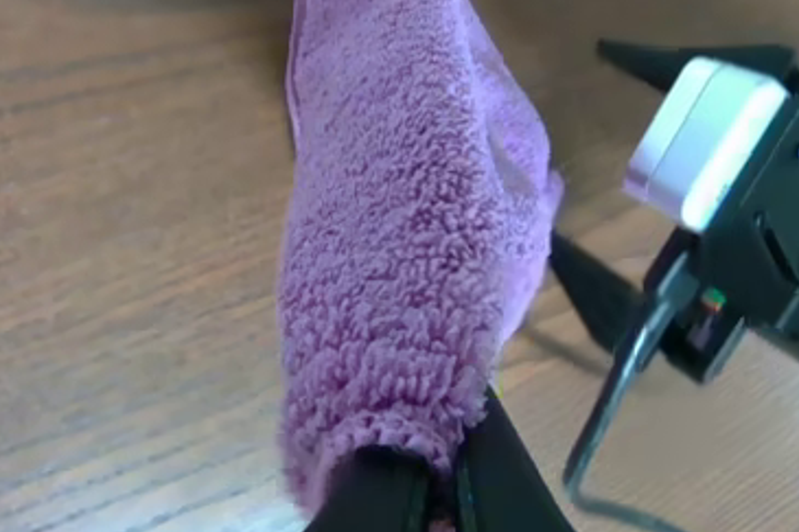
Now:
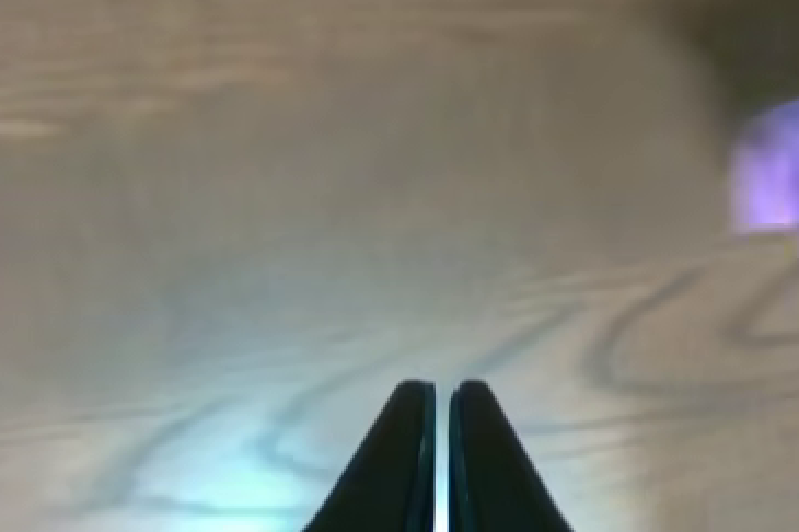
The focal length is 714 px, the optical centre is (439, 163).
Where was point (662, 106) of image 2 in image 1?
[652, 460]
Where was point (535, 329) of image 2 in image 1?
out of view
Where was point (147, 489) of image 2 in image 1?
out of view
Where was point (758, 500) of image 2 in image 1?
out of view
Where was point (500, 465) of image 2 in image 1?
on the gripper
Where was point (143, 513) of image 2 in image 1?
out of view
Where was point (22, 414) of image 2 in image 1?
out of view
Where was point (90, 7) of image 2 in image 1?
out of view
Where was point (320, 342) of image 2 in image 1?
out of view
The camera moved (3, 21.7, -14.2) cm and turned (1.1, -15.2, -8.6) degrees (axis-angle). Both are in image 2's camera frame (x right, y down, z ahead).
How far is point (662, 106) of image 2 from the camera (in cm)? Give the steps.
Same point in image 1: (652, 460)
Lens distortion: small
Corrected for the turn = (652, 460) rotated by (-1.1, 15.2, 8.6) degrees = (827, 560)
Shift in y = 560 - 106 = 454 px
Pixels from centre = 560 - 163 = 397 px
Depth = (focal length * move down - pixels from centre * move ahead) / shift = (714 * 21.7 - 397 * (-14.2)) / 454 = (15493.8 - (-5637.4)) / 454 = 21131.2 / 454 = 46.5 cm
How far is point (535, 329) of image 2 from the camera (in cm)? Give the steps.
Same point in image 1: out of view, so can't triangulate
Estimated depth ≈ 44.2 cm
